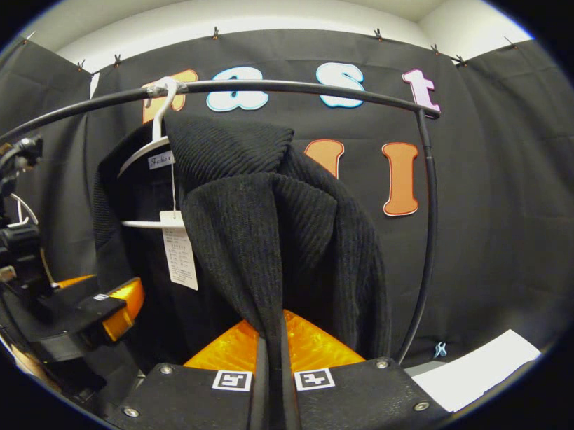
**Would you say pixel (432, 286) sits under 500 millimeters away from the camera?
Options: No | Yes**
No

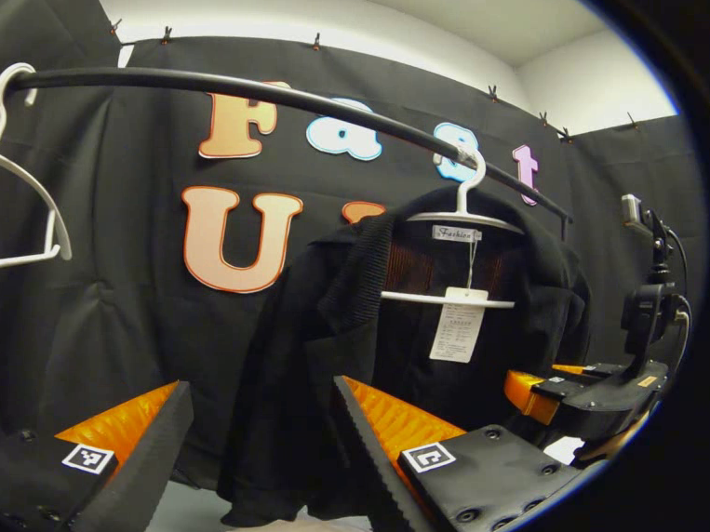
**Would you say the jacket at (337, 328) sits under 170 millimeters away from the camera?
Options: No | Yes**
No

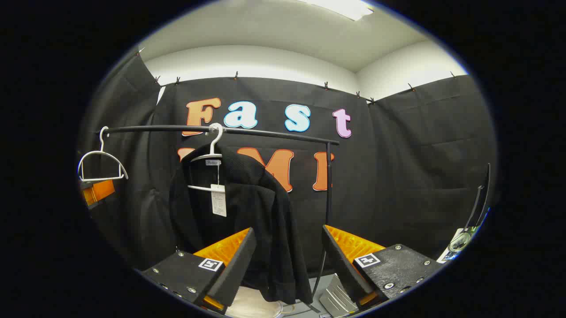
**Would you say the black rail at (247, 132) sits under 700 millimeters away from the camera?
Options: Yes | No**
Yes

